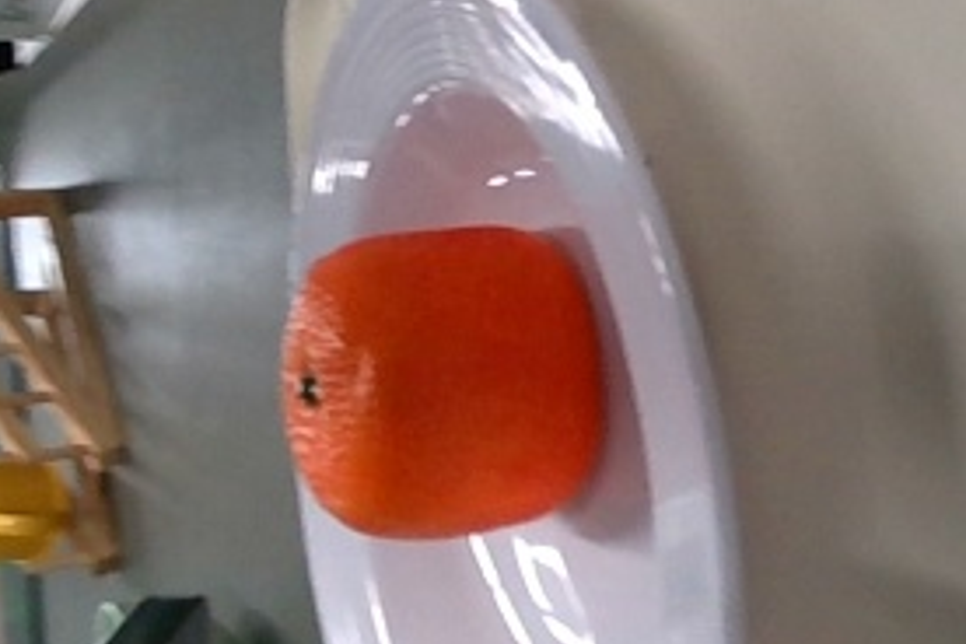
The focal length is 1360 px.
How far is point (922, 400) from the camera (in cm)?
21.1
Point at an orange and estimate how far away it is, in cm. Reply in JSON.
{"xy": [442, 355], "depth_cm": 27.1}
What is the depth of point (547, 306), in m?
0.286
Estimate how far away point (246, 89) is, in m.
0.557
